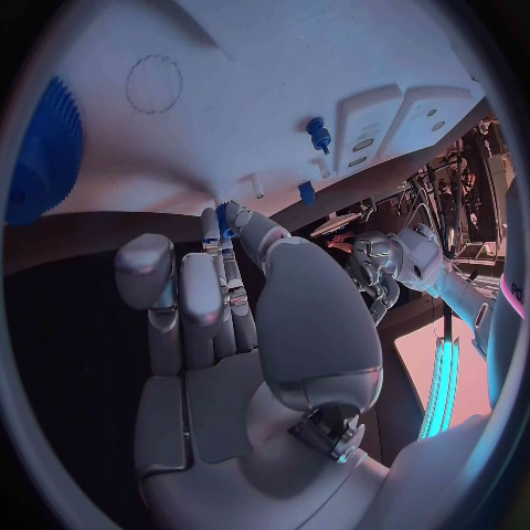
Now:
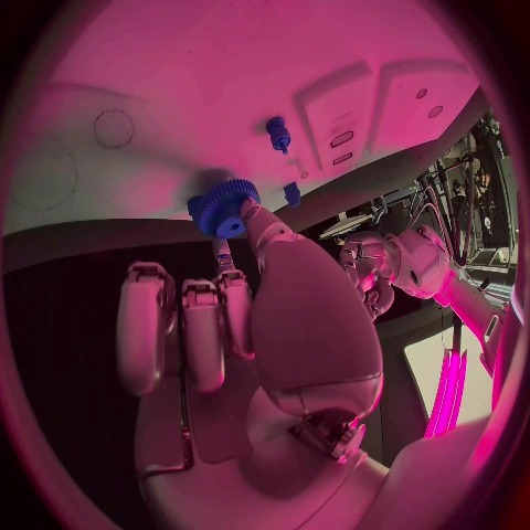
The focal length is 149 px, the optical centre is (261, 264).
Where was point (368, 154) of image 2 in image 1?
[376, 158]
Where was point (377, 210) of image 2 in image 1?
[366, 208]
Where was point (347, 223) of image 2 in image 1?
[336, 222]
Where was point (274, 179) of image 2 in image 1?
[293, 177]
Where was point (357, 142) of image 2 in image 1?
[372, 149]
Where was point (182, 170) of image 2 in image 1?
[215, 158]
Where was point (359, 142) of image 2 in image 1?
[374, 149]
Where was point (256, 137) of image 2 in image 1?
[294, 135]
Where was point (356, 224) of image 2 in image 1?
[345, 222]
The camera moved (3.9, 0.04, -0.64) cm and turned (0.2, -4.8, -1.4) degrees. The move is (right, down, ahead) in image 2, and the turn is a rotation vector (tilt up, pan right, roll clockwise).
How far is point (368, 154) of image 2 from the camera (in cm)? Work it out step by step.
Same point in image 1: (376, 158)
Lens distortion: too large to triangulate
Depth by eye ≈ 14.5 cm
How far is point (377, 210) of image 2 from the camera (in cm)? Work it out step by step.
Same point in image 1: (366, 208)
Lens distortion: too large to triangulate
Depth by eye ≈ 107.7 cm
